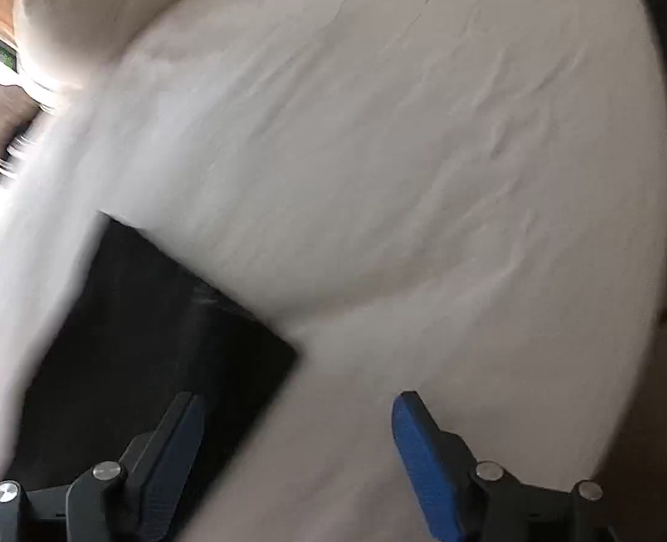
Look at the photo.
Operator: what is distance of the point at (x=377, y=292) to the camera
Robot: 15.4 cm
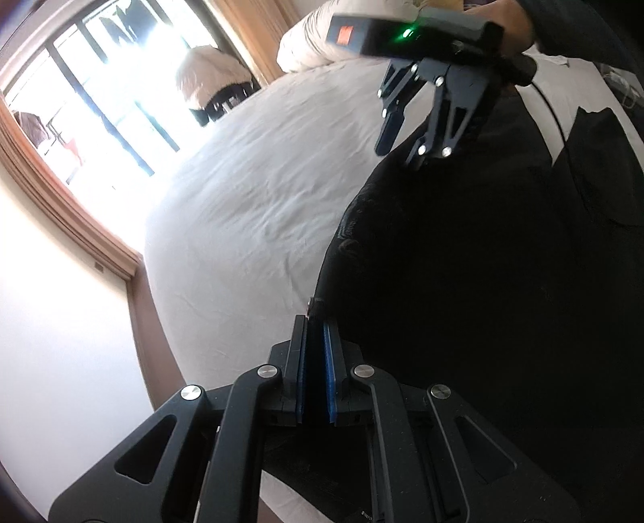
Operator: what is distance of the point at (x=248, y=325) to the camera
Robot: 24.1 cm
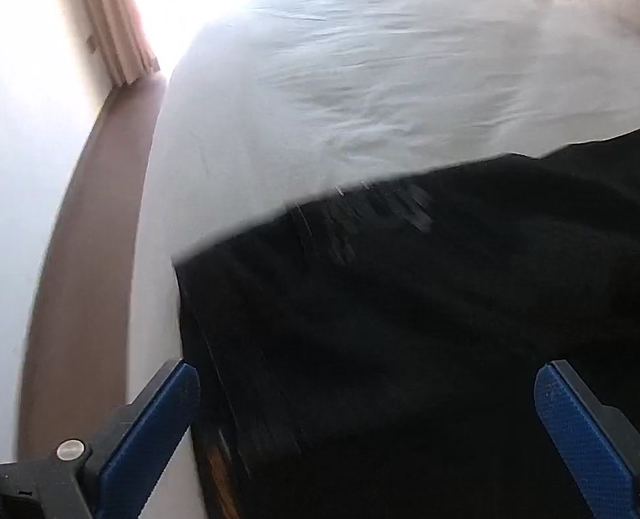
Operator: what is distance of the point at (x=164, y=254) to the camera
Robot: 36.1 cm
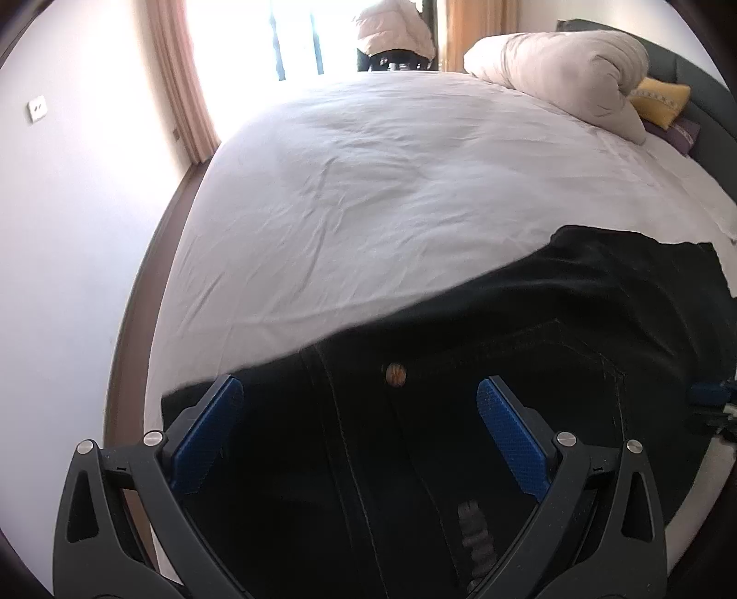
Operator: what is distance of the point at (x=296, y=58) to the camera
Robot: 153.6 cm
